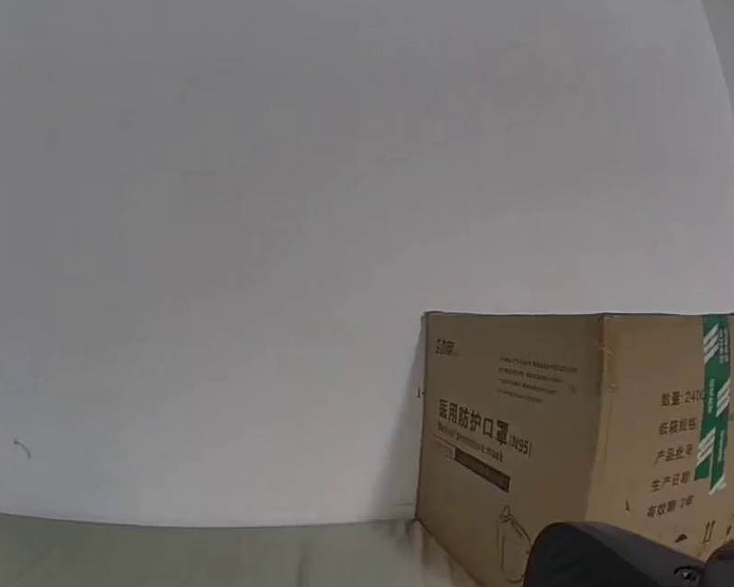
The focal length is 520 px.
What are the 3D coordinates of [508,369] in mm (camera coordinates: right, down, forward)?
(247, 127, 875)

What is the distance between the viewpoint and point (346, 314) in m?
1.174

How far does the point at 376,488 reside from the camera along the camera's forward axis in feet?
3.879

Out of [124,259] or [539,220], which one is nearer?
[124,259]

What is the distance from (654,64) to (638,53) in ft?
0.265

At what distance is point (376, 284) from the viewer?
1198mm

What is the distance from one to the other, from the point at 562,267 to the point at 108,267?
1138 millimetres

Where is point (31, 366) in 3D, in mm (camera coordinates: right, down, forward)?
(-719, 165, 948)

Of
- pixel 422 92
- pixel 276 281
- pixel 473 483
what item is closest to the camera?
pixel 473 483

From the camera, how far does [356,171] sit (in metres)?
1.193

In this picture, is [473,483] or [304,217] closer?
[473,483]

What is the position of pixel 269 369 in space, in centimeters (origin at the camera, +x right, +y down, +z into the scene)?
(-21.1, 16.9, 111.6)

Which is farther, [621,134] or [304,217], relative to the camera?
[621,134]

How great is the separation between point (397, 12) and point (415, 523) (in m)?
1.273

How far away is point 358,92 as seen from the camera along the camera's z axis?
120.4cm

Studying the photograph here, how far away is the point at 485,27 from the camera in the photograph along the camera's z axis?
1.321m

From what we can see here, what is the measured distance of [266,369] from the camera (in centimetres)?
111.4

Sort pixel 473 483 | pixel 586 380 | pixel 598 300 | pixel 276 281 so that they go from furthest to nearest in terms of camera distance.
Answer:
1. pixel 598 300
2. pixel 276 281
3. pixel 473 483
4. pixel 586 380

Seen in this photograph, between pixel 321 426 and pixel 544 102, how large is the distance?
3.434 feet

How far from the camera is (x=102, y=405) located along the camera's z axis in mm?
996

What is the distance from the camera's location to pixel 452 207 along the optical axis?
1.263 m

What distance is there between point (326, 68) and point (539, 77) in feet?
2.048

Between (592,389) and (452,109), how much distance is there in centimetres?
84.9
